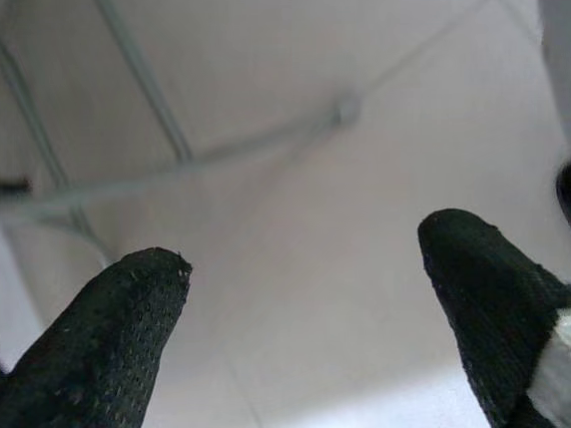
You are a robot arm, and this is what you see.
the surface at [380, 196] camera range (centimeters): 55.3
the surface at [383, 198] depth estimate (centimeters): 55.2
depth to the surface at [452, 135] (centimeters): 50.1
